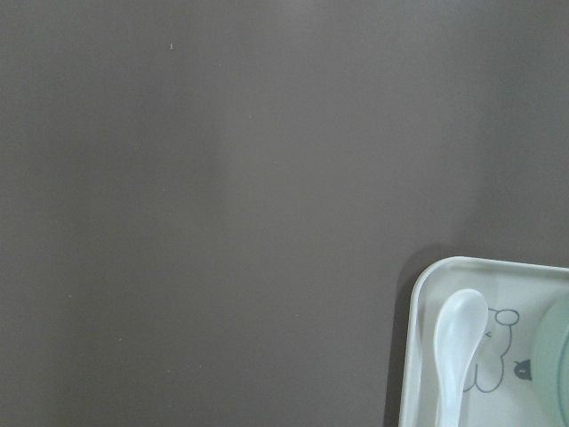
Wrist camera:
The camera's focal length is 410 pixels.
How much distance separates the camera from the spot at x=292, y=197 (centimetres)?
29.6 centimetres or so.
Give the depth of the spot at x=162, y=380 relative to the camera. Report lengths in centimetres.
28.3 centimetres.
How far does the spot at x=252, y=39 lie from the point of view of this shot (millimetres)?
I'd estimate 296 millimetres.
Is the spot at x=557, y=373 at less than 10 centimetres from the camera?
No
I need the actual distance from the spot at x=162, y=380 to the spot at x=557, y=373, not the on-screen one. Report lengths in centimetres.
Looks like 25.4 centimetres.
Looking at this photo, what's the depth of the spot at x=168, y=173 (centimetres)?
It's 28.8 centimetres away.
